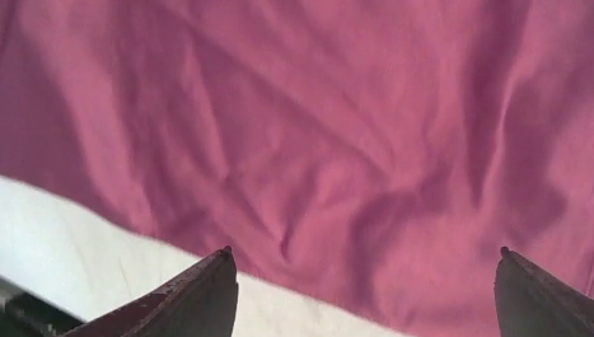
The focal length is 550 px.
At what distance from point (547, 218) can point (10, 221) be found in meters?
0.382

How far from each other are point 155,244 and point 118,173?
0.161 ft

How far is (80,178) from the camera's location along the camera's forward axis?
37.0cm

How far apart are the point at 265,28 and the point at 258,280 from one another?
142mm

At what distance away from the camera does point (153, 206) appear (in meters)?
0.344

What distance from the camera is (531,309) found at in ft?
0.360

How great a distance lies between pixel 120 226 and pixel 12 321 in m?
0.174

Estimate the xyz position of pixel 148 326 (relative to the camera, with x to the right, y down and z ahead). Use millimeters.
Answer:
(-25, 27, 95)

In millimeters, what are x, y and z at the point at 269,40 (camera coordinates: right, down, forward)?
(-12, -59, 261)

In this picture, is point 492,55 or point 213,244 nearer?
point 492,55

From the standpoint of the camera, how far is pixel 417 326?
27.1cm

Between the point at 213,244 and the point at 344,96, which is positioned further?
the point at 213,244

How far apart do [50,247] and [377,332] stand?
25.7 centimetres

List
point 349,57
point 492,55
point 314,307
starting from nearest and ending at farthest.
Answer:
point 492,55 → point 349,57 → point 314,307

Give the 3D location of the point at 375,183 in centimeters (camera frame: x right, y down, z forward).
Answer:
(3.8, 0.7, 25.7)

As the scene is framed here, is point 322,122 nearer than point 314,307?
Yes

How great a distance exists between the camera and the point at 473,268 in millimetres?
243

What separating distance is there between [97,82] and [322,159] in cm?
14.8

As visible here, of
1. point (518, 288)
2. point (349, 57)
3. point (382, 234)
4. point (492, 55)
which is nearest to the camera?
point (518, 288)

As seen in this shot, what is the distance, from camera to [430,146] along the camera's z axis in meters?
0.235

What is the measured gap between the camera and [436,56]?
8.70 inches

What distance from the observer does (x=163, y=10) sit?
0.946 ft

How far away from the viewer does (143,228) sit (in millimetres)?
355
